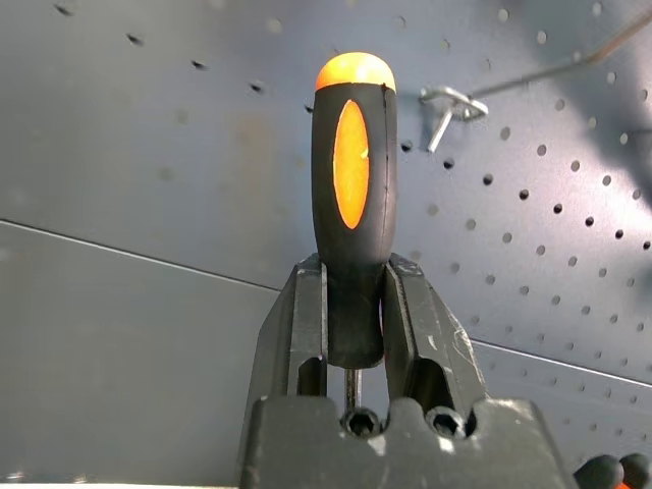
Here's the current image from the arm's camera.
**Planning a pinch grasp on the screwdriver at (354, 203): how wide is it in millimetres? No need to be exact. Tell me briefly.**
24 millimetres

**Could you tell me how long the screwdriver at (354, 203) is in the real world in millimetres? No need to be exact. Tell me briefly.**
89 millimetres.

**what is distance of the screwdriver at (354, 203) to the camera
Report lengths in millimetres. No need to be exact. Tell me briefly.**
Maybe 111 millimetres.

